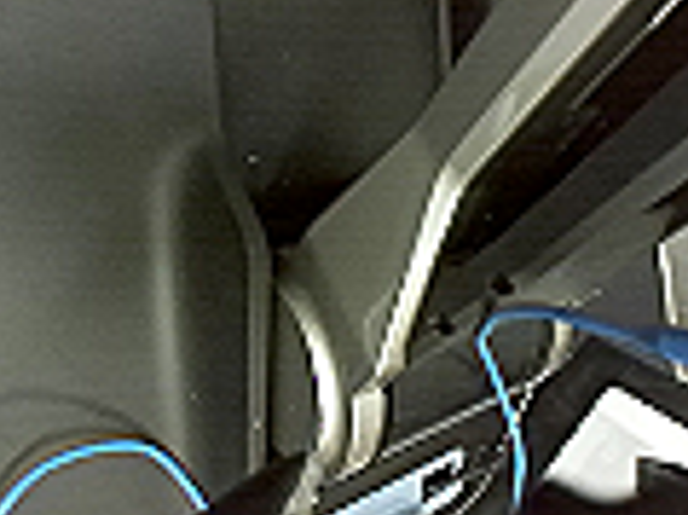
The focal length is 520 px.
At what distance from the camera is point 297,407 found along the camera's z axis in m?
0.25

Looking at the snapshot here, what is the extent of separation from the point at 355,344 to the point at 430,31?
0.24 metres

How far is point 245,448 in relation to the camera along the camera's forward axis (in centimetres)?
27.8

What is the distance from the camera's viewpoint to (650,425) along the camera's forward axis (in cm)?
84.9

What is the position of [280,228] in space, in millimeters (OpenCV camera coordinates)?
(-38, -17, 315)

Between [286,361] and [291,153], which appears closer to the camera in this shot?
[286,361]

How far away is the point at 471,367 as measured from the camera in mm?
277

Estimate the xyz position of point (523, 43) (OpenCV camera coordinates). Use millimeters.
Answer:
(54, -65, 157)

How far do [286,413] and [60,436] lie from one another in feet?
0.34

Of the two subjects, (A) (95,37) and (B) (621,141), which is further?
(A) (95,37)

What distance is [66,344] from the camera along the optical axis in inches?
9.47

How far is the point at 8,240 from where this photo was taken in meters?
0.22

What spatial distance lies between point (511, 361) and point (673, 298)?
1556mm

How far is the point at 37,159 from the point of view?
0.721 feet

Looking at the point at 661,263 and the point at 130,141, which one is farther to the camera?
the point at 661,263

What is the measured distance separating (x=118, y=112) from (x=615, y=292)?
136.3 centimetres

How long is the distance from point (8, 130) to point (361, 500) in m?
0.32

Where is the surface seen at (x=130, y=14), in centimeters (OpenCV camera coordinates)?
(-9.1, -10.4, 23.0)

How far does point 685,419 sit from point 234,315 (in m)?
0.88

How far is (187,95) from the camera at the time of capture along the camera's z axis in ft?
0.82

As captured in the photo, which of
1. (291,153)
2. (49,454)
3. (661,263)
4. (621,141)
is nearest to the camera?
(621,141)

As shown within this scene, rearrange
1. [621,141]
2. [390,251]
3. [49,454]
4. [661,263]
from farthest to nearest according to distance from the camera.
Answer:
[661,263], [49,454], [390,251], [621,141]

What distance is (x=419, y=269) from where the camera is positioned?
199 millimetres
